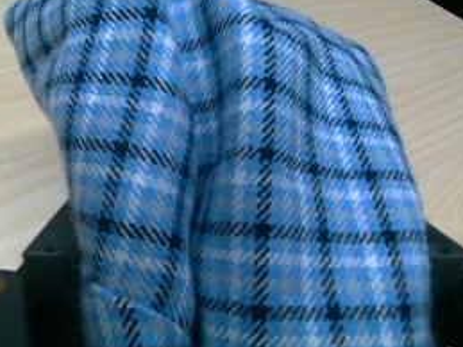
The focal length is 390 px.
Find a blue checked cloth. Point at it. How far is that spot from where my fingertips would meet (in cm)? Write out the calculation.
Where the fingertips would meet: pixel (226, 219), depth ≈ 11.4 cm
Blue checked cloth: pixel (254, 296), depth ≈ 6.4 cm
Ahead = object depth - fingertip depth = 6.4 - 11.4 = -5.0 cm
Right of the fingertips ≈ 0.1 cm
Down from the fingertips ≈ 0.9 cm
Total distance = √(ahead² + right² + down²) = √((-5.0)² + 0.1² + 0.9²) = 5.1 cm
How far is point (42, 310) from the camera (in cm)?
7.7
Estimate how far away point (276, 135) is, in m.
0.072
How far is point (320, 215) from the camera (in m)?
0.066
